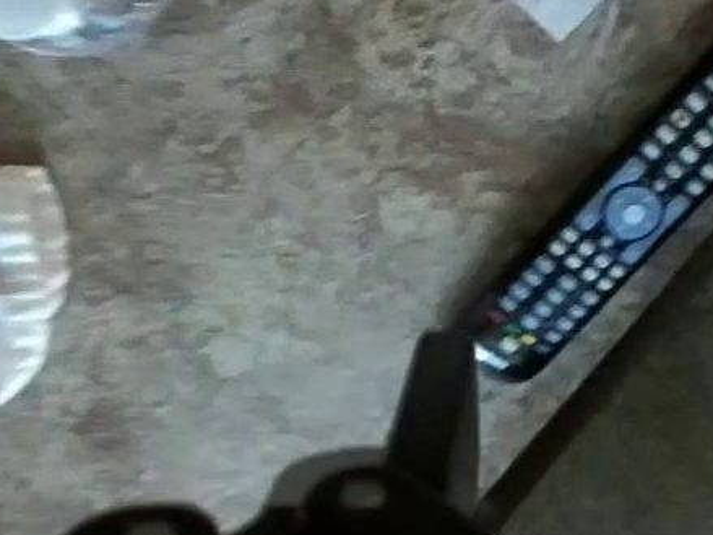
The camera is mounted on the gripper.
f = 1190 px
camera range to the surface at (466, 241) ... 56 centimeters
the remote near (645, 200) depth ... 52 centimeters
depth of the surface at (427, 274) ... 57 centimeters
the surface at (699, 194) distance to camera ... 52 centimeters
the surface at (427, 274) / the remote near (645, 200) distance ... 11 centimeters
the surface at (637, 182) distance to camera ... 52 centimeters
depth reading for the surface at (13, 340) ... 57 centimeters
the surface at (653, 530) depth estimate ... 53 centimeters
